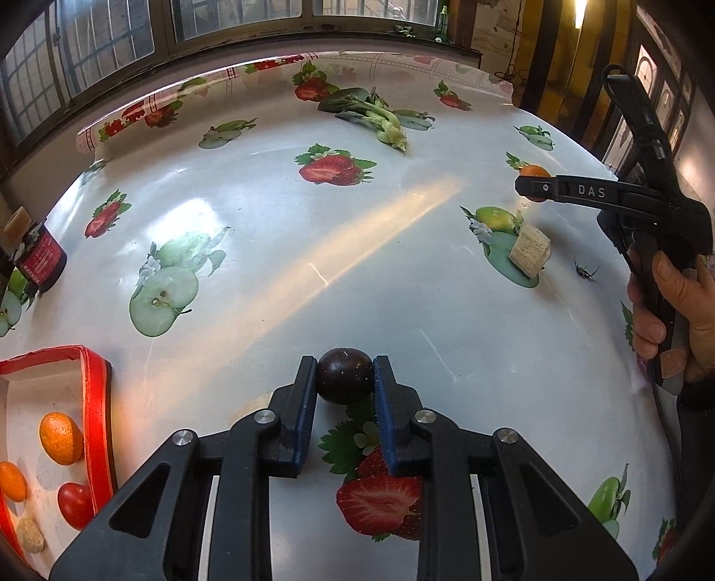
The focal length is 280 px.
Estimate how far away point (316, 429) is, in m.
0.122
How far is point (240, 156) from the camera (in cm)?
26.6
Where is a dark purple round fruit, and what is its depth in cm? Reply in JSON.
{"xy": [344, 376], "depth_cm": 11.0}
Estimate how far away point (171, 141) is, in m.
0.315
